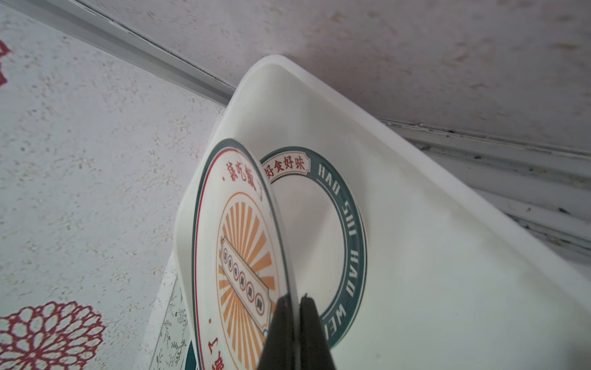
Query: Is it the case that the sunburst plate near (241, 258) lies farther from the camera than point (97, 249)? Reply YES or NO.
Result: NO.
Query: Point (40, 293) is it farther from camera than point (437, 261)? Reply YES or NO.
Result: YES.
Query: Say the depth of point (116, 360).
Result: Around 45.8 centimetres.
